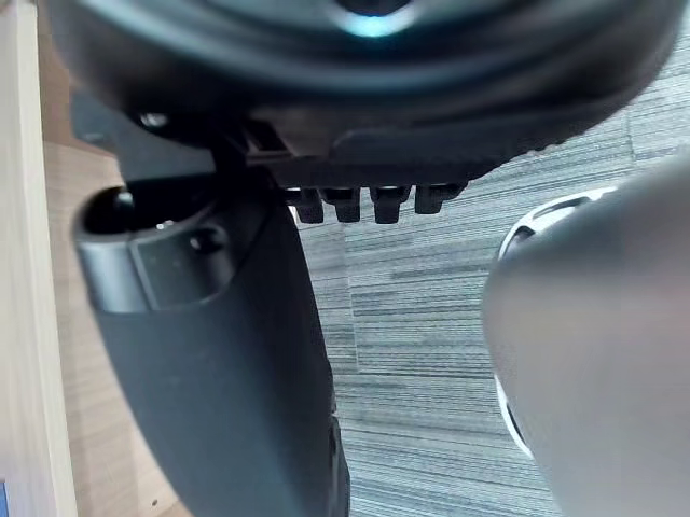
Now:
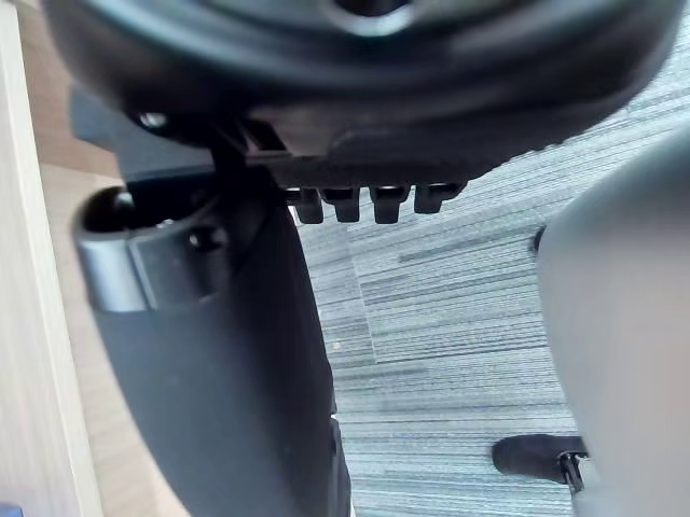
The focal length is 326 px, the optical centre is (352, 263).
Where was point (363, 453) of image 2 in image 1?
hidden
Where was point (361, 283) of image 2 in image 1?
[352, 294]
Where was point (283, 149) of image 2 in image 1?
on the gripper
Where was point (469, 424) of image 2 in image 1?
[440, 445]
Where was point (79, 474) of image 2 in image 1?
[55, 459]
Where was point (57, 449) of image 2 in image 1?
[38, 434]
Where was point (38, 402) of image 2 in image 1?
[24, 388]
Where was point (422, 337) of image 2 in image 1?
[404, 354]
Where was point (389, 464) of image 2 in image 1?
[359, 472]
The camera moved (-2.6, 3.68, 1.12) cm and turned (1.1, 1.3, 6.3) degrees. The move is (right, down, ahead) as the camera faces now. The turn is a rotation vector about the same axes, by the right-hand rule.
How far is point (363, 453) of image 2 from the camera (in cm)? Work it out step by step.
In image 1: hidden, so can't triangulate
Estimated depth ≈ 66.7 cm
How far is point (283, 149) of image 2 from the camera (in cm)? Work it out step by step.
In image 1: it moves with the camera, so can't triangulate
Estimated depth ≈ 6.0 cm
